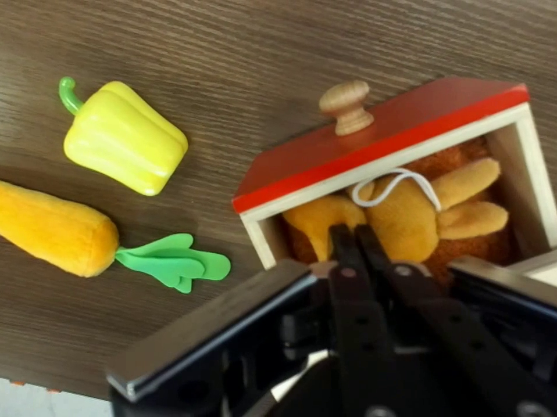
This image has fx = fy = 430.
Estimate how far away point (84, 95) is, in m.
0.26
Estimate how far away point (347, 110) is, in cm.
19.4
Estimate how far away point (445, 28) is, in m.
0.23
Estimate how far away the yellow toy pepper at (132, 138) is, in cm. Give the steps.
Real span ≈ 6.8 cm
Endpoints: (65, 107), (180, 160)
Apparent span = √((180 - 65)² + (160 - 107)²) = 127 px
Distance from the camera = focal length · real span / apparent span = 430 · 6.8 / 127 = 23.0 cm
